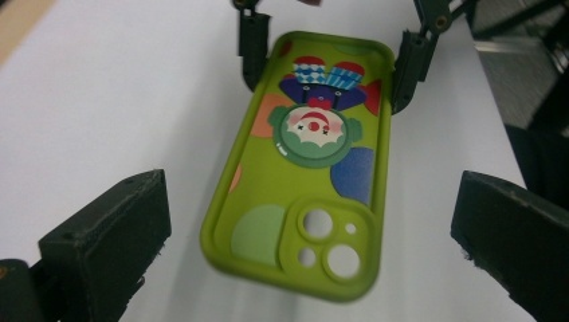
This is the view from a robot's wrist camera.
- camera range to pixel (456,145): 25 cm
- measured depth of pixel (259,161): 14 cm
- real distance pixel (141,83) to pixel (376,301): 28 cm
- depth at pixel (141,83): 29 cm
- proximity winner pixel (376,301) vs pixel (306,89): pixel (306,89)
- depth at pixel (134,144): 25 cm
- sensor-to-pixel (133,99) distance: 28 cm
